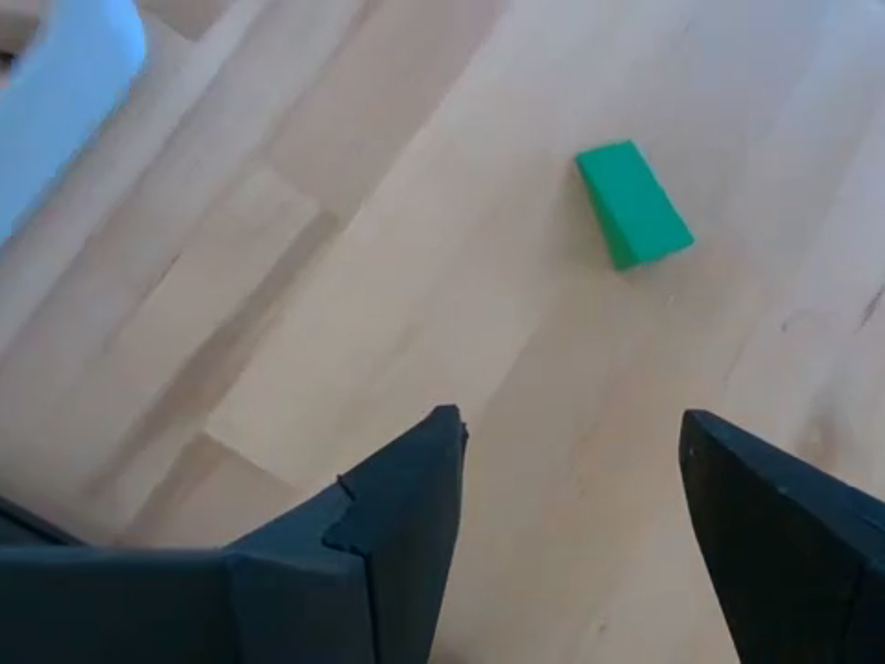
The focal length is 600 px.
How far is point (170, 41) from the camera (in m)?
0.248
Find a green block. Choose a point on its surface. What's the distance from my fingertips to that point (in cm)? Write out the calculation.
Where the fingertips would meet: at (573, 443), depth: about 11.0 cm
Green block: at (646, 231), depth: about 26.7 cm
Forward = object depth - fingertip depth = 26.7 - 11.0 = 15.7 cm
Right of the fingertips: about 4.7 cm
Down from the fingertips: about -6.7 cm
Total distance = sqrt(forward^2 + right^2 + down^2) = sqrt(15.7^2 + 4.7^2 + (-6.7)^2) = 17.7 cm
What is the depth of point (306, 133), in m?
0.258
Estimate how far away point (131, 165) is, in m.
0.242
